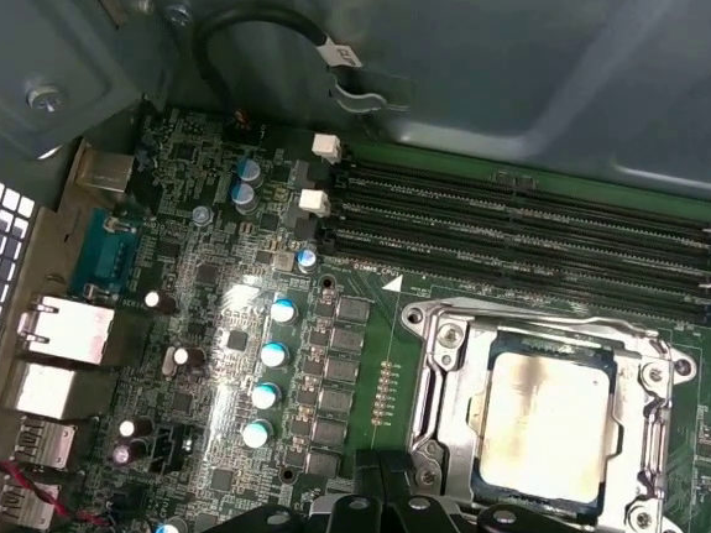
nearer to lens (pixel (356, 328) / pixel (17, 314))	pixel (17, 314)
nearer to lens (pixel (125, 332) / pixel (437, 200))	pixel (125, 332)
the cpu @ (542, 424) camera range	159 mm
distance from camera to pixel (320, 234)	168 mm
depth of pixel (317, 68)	156 mm
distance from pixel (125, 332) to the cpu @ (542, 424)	138 mm
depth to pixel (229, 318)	173 mm
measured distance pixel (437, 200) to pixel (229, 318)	86 mm
